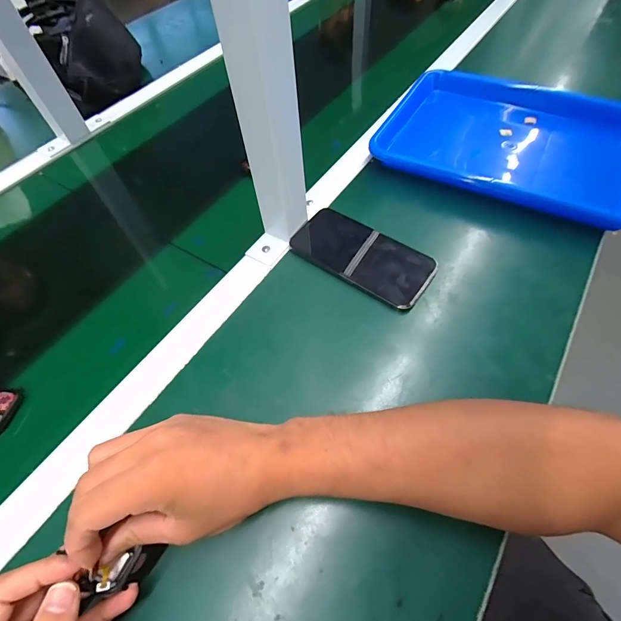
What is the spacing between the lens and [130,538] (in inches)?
8.30

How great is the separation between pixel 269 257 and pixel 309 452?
0.239 metres

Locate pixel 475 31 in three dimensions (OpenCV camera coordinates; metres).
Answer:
(0.317, -0.534, 0.670)

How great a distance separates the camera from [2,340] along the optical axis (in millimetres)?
826

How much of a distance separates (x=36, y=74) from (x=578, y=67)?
1035 mm

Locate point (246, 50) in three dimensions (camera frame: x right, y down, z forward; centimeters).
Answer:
(-4.7, -19.2, 25.8)

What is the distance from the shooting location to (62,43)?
1.851 feet

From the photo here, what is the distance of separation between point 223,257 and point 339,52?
1453 millimetres

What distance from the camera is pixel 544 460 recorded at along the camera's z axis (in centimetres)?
21.6

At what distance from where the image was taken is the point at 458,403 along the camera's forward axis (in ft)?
0.816

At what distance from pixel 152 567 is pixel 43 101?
61.5cm

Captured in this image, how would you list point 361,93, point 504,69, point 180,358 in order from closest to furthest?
point 180,358, point 504,69, point 361,93

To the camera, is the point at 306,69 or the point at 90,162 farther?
the point at 306,69

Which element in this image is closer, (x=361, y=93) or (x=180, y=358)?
(x=180, y=358)

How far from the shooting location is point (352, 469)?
226 mm

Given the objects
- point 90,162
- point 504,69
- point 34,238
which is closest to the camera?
point 90,162

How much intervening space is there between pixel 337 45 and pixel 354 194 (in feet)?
4.475

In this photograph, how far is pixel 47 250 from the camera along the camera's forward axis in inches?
34.19

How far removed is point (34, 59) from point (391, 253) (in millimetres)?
549

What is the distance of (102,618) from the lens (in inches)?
8.69

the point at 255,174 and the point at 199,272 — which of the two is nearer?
the point at 255,174

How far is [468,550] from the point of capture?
0.252 m

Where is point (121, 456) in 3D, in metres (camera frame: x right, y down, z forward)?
(-0.112, 0.086, 0.206)
